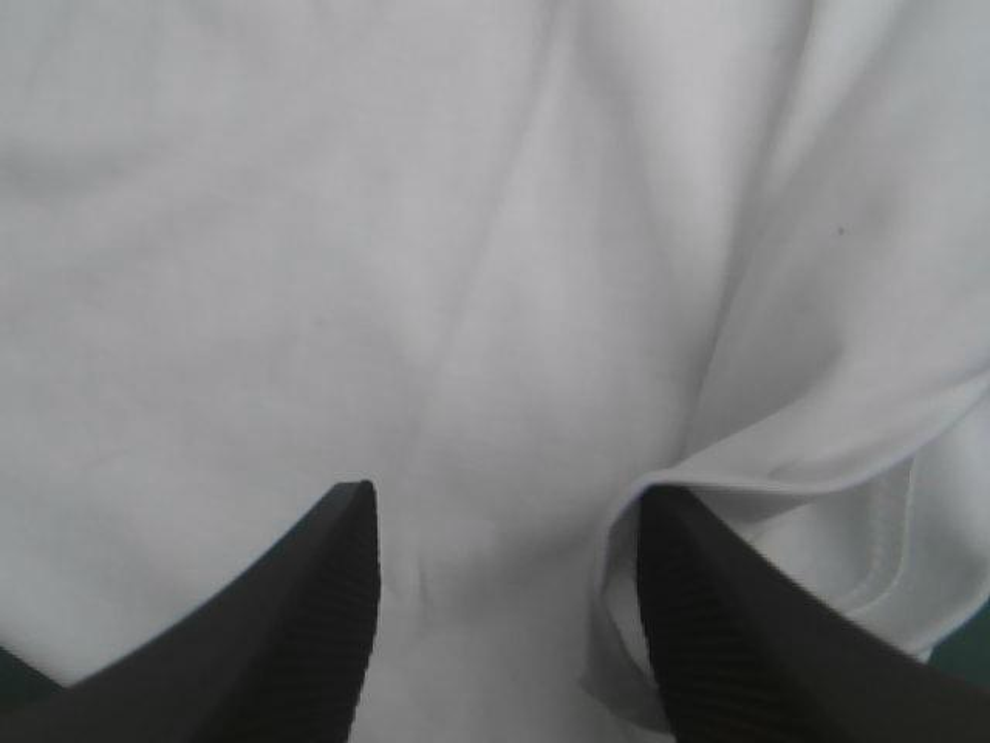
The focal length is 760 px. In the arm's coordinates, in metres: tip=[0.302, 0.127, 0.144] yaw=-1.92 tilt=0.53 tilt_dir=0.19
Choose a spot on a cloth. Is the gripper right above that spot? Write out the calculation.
Cloth: at (492, 259)
Where the gripper would land: (568, 496)
Gap right in the picture ≈ -0.019 m
Gap up in the picture ≈ 0.056 m
Picture right, in the arm's axes = (cos(yaw), sin(yaw)) = (cos(-1.92), sin(-1.92)) = (-0.342, -0.940)
Picture up, in the arm's axes = (-sin(yaw), cos(yaw)) = (0.940, -0.342)
Move = gap right × picture right + gap up × picture up = -0.019 × (-0.342, -0.940) + 0.056 × (0.940, -0.342) = (0.059, -0.001) m
Target = tip + move = (0.302, 0.127) + (0.059, -0.001) = (0.361, 0.126) m
Length of the move = √(0.059² + (-0.001)²) = 0.059 m
Lined up (within 0.02 m)? 0.059 ≥ 0.02, so no
